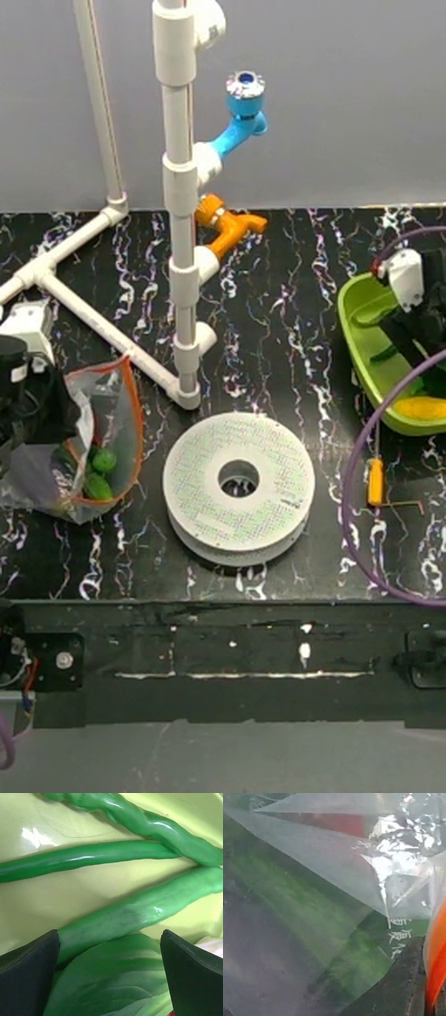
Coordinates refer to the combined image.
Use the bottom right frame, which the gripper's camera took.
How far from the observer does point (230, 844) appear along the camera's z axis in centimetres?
30.1

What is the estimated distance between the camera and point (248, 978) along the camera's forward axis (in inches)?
12.08

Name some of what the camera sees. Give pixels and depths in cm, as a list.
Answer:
- green pepper (327, 922): 29.4 cm

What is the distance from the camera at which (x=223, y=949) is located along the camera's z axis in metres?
0.31

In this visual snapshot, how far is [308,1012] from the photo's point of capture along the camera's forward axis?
30.5 centimetres

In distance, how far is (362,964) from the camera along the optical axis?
11.52 inches

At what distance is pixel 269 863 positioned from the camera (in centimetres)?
29.7

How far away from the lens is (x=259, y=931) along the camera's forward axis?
304 millimetres
